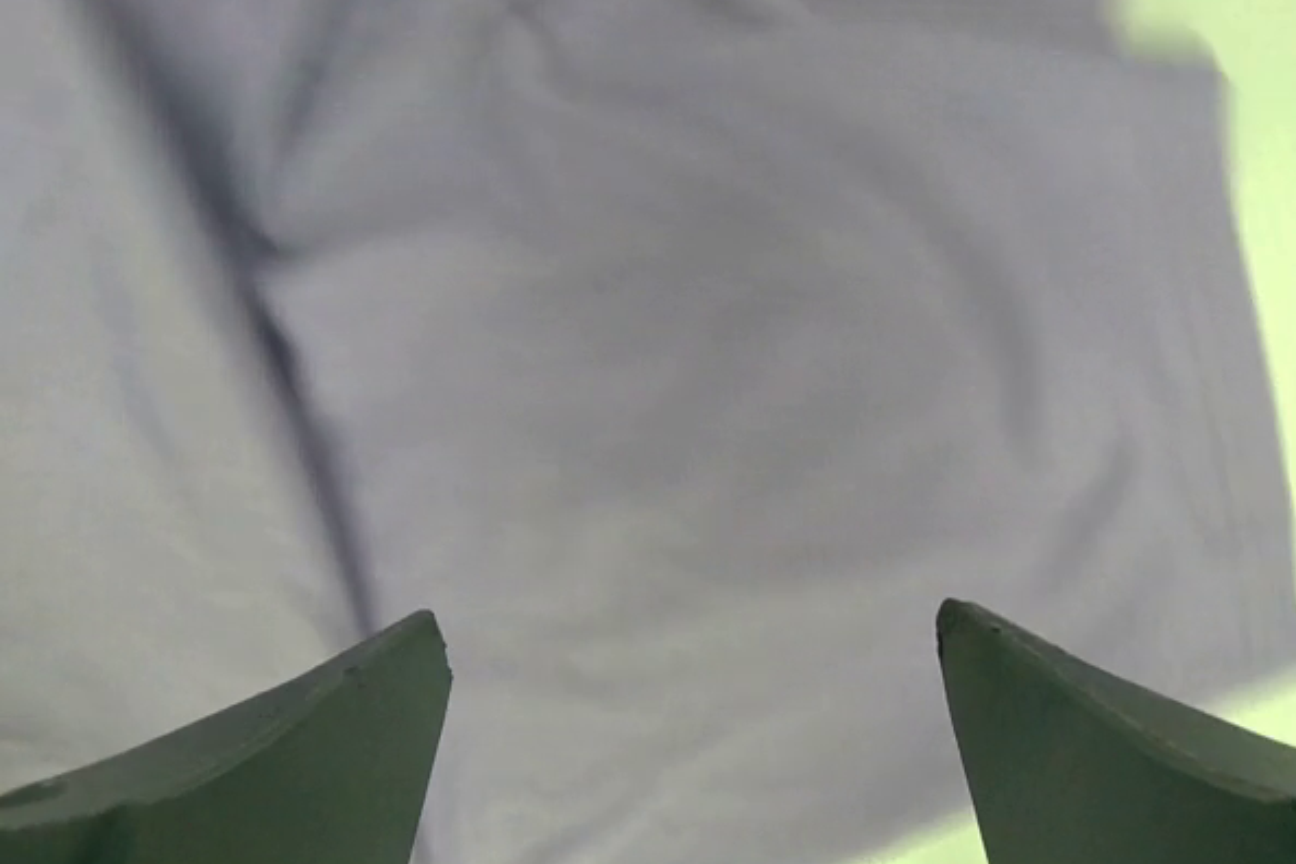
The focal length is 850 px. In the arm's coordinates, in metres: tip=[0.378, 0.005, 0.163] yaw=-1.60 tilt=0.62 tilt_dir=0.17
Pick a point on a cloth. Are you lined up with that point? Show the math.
Cloth: at (729, 328)
Going straight down, the gripper lands at: (764, 446)
Gap right in the image ~ -0.013 m
Gap up in the image ~ 0.042 m
Image right, in the arm's axes = (cos(yaw), sin(yaw)) = (cos(-1.60), sin(-1.60)) = (-0.029, -1.000)
Image up, in the arm's axes = (-sin(yaw), cos(yaw)) = (1.000, -0.029)
Move = gap right * image right + gap up * image up = -0.013 * (-0.029, -1.000) + 0.042 * (1.000, -0.029) = (0.042, 0.012) m
Goal = tip + move = (0.378, 0.005) + (0.042, 0.012) = (0.420, 0.017) m
Distance to move = sqrt(0.042**2 + 0.012**2) = 0.044 m
Lined up (within 0.02 m)? 0.044 >= 0.02, so no
